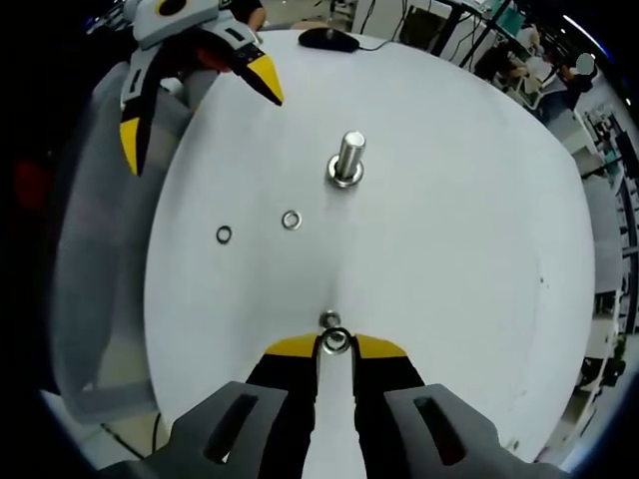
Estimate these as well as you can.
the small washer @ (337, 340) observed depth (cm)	12.6
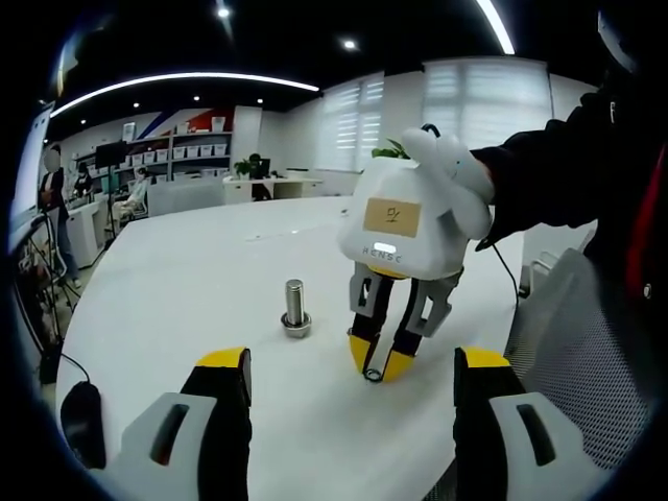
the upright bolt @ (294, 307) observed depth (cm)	23.0
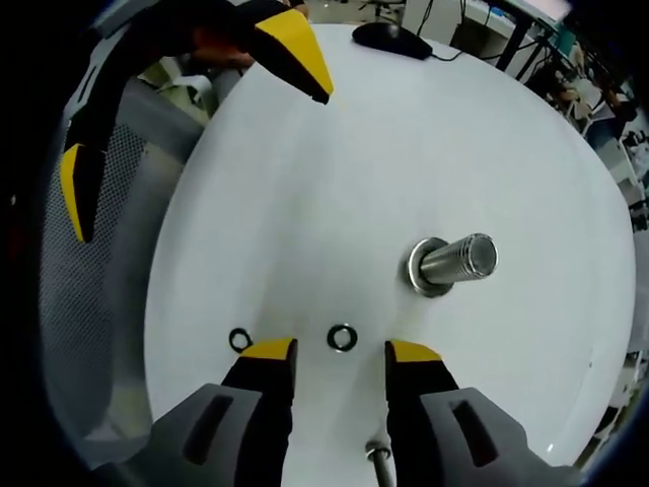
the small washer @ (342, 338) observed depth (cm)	12.8
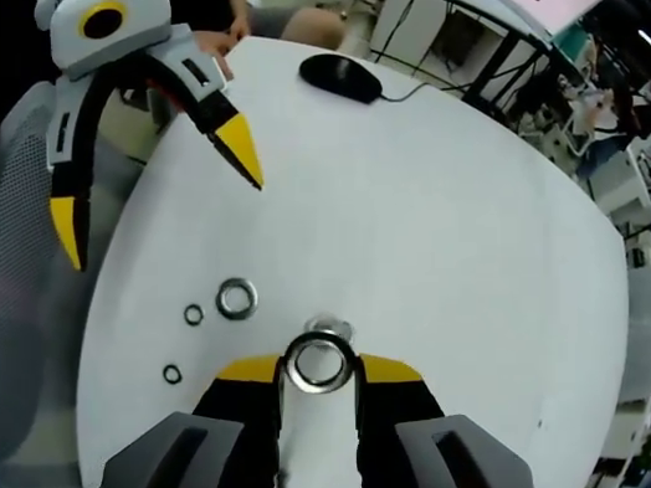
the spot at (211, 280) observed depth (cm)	20.8
